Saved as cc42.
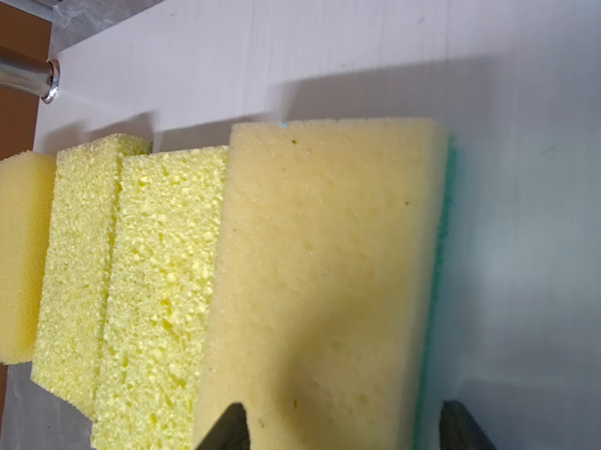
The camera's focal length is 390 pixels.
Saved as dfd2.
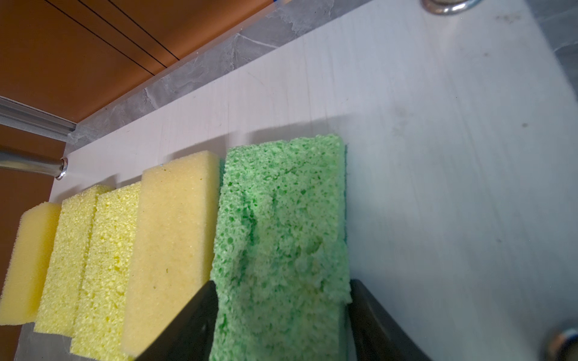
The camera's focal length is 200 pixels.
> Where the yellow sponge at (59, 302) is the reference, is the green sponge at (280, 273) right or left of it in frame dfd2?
right
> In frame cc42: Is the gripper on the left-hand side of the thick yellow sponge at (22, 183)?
no
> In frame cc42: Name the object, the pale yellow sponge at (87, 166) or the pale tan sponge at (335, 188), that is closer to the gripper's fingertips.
the pale tan sponge
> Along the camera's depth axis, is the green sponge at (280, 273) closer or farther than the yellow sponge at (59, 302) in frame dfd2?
closer
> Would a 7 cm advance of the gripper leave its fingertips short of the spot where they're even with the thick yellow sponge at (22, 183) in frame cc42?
yes
